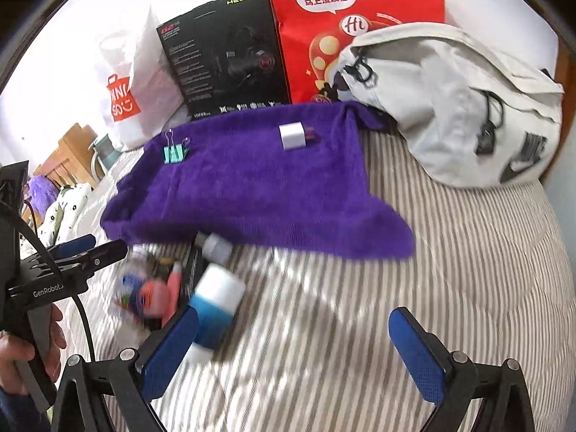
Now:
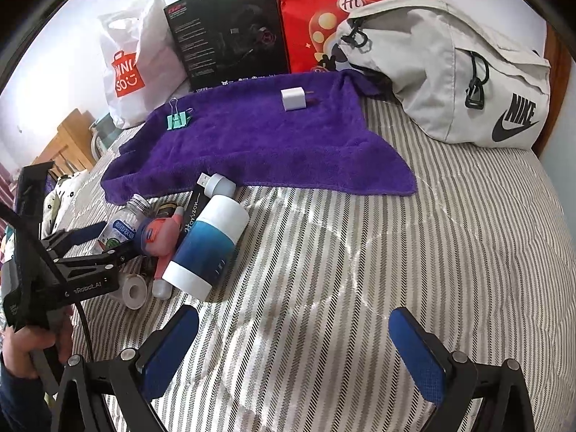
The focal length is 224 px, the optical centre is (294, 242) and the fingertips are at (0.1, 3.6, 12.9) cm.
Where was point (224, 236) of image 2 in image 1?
[223, 308]
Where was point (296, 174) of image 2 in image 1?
[294, 238]
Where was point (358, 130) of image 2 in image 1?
[359, 186]
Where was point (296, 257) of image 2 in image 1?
[291, 326]
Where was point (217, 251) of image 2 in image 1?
[217, 324]
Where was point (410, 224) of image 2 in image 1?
[404, 291]
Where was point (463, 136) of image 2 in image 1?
[469, 182]
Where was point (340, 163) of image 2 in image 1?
[338, 231]
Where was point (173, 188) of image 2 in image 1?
[171, 238]
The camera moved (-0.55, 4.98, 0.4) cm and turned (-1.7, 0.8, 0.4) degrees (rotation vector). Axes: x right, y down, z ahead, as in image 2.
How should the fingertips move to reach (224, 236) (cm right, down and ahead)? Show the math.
Match in image 1: (223, 308)
Lens distortion: too large to triangulate
Depth ≈ 15.1 cm
Right of the camera ≈ -4.9 cm
Down from the camera ≈ -0.5 cm
From the fingertips = (right, down, depth) - fingertips = (-4.9, -0.5, 15.1) - (0.1, 3.6, 12.9) = (-5.0, -4.1, 2.2) cm
Would closing now pinch that exact spot? no
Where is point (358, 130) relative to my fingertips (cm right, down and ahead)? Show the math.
Match in image 1: (359, 186)
Lens distortion: too large to triangulate
Depth ≈ 18.3 cm
Right of the camera ≈ 5.9 cm
Down from the camera ≈ -10.4 cm
From the fingertips = (right, down, depth) - fingertips = (5.9, -10.4, 18.3) - (0.1, 3.6, 12.9) = (5.8, -14.0, 5.4) cm
Would closing now pinch that exact spot? no
